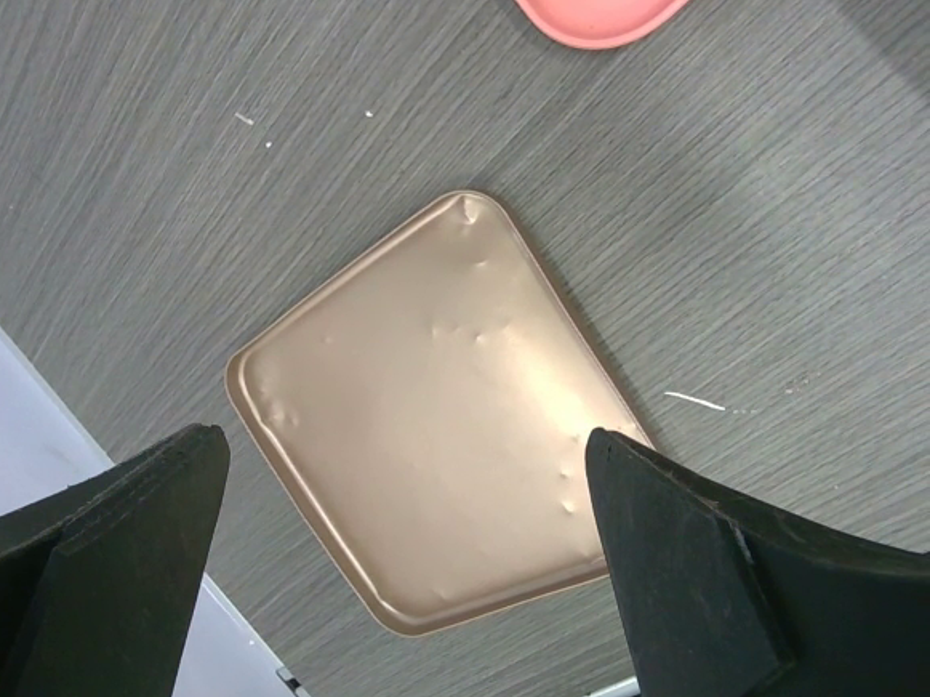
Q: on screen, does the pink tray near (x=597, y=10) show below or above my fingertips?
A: above
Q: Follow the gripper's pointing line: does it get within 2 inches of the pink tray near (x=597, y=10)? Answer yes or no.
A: no
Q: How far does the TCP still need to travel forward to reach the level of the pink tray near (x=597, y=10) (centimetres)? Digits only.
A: 16.3
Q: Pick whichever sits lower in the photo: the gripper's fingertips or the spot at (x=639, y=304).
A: the gripper's fingertips
